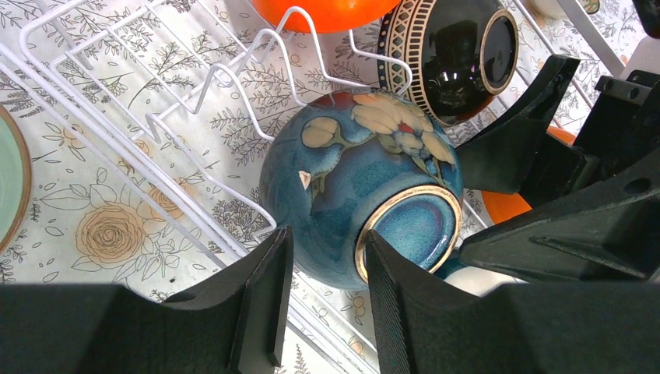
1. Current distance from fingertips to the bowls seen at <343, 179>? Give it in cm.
2.5
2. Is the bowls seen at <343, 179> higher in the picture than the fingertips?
yes
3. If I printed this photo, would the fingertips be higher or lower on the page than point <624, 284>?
higher
